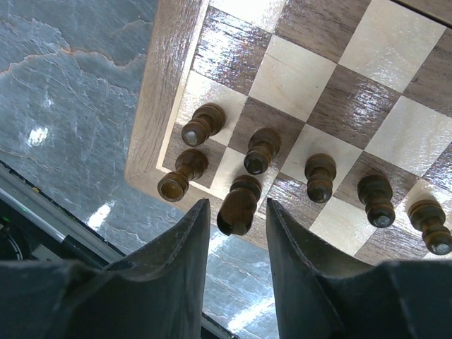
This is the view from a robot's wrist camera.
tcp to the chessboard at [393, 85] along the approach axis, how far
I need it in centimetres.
3 centimetres
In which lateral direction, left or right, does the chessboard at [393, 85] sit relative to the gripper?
Right
